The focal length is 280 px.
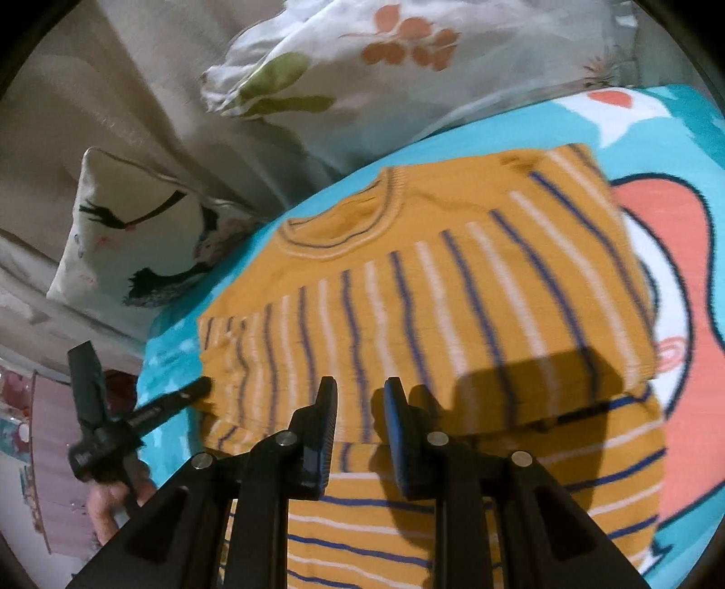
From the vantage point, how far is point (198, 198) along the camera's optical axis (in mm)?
295

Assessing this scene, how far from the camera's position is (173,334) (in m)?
0.42

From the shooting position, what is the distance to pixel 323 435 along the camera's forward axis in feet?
0.28

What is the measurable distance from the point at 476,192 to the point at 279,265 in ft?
0.65

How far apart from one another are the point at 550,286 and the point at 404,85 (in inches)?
8.13

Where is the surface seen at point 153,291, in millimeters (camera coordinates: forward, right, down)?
(347, -317, -31)

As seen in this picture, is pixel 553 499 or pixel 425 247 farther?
pixel 425 247

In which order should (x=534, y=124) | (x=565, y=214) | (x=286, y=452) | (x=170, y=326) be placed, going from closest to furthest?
1. (x=286, y=452)
2. (x=565, y=214)
3. (x=534, y=124)
4. (x=170, y=326)

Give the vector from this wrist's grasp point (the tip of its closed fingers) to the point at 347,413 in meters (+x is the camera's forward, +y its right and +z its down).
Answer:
(0.047, -0.008, 0.031)

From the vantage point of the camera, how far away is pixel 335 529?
0.15 meters

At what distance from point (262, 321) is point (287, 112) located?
0.20 metres

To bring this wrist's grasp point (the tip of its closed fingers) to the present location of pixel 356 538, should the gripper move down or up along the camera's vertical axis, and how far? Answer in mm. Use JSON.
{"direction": "down", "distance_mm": 120}

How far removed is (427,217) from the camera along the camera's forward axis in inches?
8.09

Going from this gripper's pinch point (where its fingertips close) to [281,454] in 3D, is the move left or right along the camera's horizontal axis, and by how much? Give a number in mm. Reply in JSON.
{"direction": "left", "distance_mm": 24}

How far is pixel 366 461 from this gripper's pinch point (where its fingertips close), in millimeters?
67

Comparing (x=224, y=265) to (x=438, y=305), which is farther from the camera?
(x=224, y=265)

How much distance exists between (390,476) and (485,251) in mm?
153

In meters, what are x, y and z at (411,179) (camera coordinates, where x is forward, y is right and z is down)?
(0.217, 0.046, -0.113)

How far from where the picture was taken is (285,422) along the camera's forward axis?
19.8 cm

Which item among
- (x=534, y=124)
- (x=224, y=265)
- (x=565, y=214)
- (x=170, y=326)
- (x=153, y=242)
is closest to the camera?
(x=565, y=214)

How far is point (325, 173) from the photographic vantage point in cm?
34.4

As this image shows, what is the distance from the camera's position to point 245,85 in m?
0.17

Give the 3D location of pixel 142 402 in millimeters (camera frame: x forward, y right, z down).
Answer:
(428, -447, 190)

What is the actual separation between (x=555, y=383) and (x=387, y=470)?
11.1 centimetres

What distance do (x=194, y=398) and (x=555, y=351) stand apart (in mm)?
302

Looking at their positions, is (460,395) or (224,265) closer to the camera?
(460,395)

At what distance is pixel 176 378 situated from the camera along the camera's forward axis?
0.37m
